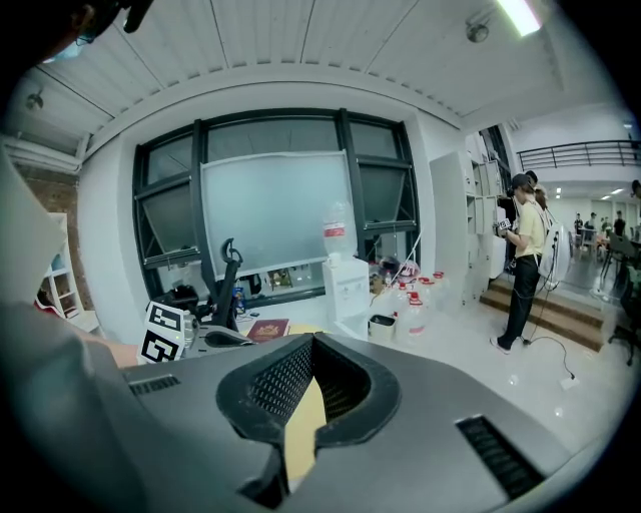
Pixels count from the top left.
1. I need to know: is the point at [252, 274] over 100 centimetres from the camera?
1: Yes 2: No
1: Yes
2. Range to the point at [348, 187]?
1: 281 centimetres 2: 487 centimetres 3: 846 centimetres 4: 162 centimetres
4: 162 centimetres
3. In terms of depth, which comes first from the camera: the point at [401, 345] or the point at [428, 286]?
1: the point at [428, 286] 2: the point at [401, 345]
2: the point at [401, 345]
